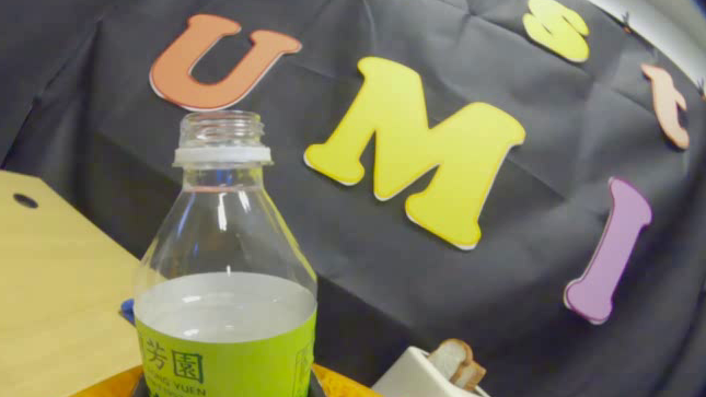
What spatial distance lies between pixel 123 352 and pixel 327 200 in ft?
1.422

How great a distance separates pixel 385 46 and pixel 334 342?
0.686 m

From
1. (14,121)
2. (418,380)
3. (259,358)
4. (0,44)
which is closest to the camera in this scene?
(259,358)

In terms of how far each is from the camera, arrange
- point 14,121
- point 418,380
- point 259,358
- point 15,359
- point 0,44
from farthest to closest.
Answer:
point 14,121 > point 0,44 > point 418,380 > point 15,359 > point 259,358

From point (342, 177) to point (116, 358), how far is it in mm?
487

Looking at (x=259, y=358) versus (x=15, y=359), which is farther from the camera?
(x=15, y=359)

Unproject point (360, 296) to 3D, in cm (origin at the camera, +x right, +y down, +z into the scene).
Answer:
(2.0, 18.5, 57.2)

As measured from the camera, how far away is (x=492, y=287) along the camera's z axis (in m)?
0.561

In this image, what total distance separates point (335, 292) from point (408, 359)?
182 millimetres

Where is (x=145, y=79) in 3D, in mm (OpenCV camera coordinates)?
(-503, -362, 732)

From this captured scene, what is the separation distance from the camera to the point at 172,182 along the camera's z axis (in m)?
0.638

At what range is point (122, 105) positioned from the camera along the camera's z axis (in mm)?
706

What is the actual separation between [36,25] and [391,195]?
1.107m

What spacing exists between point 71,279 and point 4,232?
15.8 centimetres

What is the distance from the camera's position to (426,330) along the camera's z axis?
55.4 cm

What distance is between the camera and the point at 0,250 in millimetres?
294

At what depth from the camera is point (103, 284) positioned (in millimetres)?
425

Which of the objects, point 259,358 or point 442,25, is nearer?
point 259,358

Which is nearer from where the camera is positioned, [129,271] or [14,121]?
[129,271]

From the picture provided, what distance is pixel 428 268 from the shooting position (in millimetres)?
580

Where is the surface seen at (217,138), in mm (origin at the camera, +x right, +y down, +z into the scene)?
(-41, -22, 102)

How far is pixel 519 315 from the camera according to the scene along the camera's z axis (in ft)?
1.785

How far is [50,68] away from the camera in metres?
0.690
